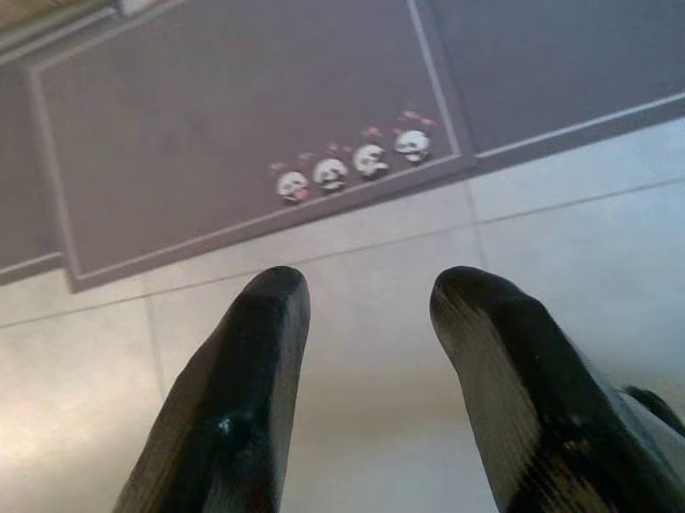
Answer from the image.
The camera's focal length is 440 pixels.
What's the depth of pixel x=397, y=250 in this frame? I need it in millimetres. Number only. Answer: 634
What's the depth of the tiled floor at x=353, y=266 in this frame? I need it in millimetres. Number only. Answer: 650
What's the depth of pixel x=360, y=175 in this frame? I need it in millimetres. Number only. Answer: 646
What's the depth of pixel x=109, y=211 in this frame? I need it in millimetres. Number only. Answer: 779
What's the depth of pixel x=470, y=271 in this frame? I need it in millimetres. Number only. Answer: 96
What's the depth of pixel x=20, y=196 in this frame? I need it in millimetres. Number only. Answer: 839
